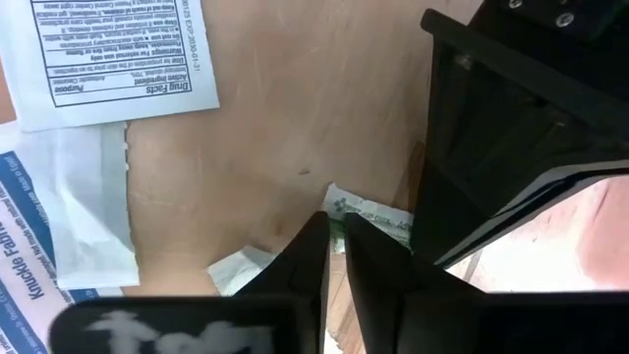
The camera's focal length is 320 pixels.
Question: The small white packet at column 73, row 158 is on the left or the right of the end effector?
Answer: Left.

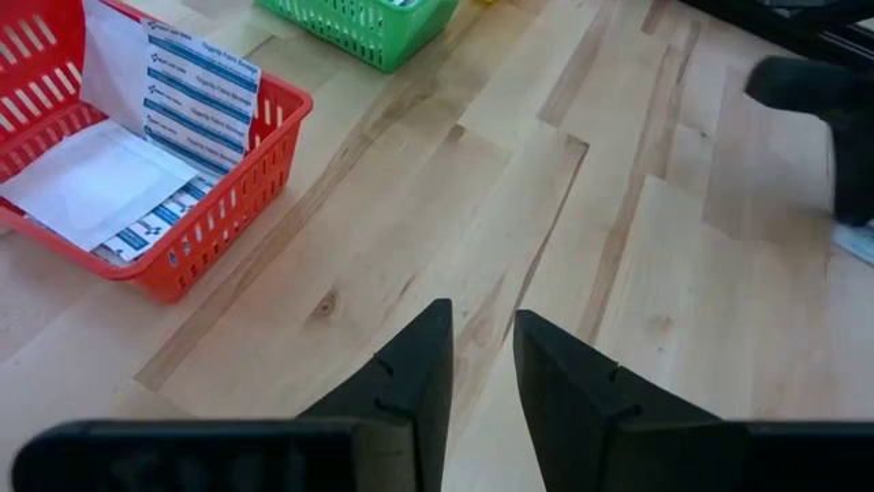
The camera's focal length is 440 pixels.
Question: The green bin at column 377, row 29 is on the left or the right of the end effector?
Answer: Left.

